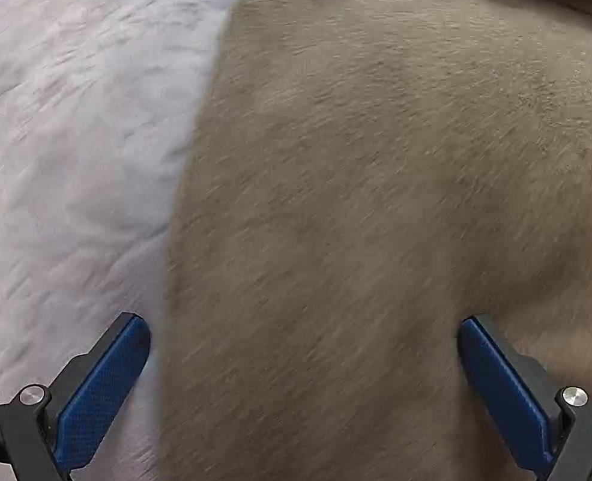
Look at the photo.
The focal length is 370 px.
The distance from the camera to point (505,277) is 9.4 cm.
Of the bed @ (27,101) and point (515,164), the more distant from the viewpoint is the bed @ (27,101).
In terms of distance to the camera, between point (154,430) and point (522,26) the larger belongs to point (522,26).
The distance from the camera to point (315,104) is 12.1 cm.
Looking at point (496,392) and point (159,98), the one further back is point (159,98).
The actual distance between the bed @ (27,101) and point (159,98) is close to 8.2 cm.
